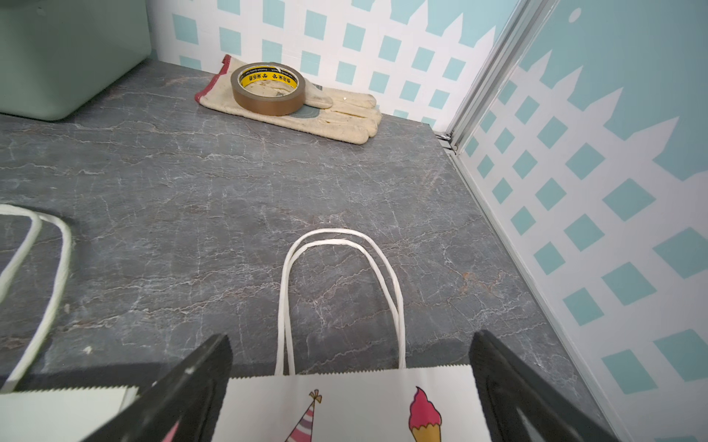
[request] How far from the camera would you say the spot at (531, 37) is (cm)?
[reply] Looks like 35.9 centimeters.
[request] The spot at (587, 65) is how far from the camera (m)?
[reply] Approximately 0.286 meters.
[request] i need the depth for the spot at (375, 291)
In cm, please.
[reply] Roughly 20.9 centimeters.
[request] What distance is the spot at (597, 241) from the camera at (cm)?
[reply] Depth: 26.1 centimeters.
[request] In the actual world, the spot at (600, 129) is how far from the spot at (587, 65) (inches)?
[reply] About 3.1 inches apart.
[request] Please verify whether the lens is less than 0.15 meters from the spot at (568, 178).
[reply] No
